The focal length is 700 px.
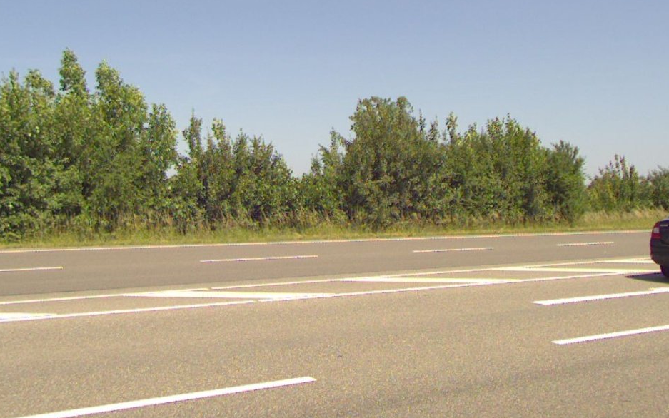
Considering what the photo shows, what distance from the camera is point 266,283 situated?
35.2ft

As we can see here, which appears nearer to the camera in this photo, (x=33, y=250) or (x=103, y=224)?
(x=33, y=250)

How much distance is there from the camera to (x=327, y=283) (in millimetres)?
10891

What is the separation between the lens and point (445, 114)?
3184 centimetres

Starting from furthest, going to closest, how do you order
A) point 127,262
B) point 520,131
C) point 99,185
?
point 520,131
point 99,185
point 127,262

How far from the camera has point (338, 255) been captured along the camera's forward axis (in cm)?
1512

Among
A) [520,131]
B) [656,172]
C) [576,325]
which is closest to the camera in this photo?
[576,325]

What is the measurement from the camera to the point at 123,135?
2250cm

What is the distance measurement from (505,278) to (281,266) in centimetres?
390

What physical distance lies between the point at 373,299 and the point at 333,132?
20028mm

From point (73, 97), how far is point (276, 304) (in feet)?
55.0

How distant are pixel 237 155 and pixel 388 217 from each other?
6546mm

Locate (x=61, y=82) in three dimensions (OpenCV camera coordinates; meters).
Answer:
(-9.21, -4.11, 22.67)

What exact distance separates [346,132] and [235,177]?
5.07 m

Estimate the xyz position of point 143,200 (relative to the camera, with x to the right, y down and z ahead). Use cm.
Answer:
(-598, -26, 2147)

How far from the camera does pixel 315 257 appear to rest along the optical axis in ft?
47.6

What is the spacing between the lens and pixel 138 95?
21.9 metres

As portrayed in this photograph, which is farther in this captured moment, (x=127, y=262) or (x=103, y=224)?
(x=103, y=224)

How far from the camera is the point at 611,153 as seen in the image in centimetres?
4300

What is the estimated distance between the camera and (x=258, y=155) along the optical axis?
2541 centimetres

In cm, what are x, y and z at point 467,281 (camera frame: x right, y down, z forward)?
(207, 110, 1153)

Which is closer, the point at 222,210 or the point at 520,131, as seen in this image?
the point at 222,210

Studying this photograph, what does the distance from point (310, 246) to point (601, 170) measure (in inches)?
1145
